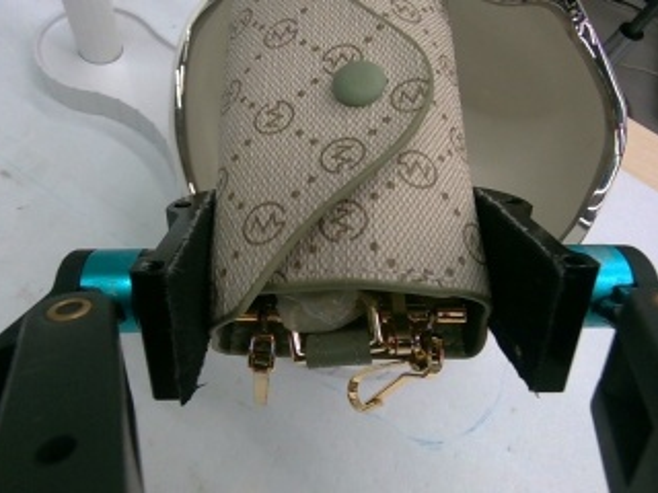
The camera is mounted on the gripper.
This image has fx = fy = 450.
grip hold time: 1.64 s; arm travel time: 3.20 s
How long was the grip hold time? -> 1.64 s
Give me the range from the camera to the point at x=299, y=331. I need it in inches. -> 3.6 inches
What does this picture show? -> A two-jaw gripper holds a beige patterned pouch with gold-coloured metal clips over a white surface, with a shiny-rimmed dish behind it.
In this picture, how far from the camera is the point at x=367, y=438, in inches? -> 6.8 inches
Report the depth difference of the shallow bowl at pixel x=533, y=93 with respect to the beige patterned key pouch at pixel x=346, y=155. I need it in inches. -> 1.7 inches
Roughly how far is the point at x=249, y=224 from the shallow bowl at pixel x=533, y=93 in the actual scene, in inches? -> 3.8 inches
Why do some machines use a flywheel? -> A flywheel stores rotational energy and helps keep the machine's speed steady.
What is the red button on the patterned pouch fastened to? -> The button on the pouch is green, not red, and it is on the front flap.
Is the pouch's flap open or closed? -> Closed
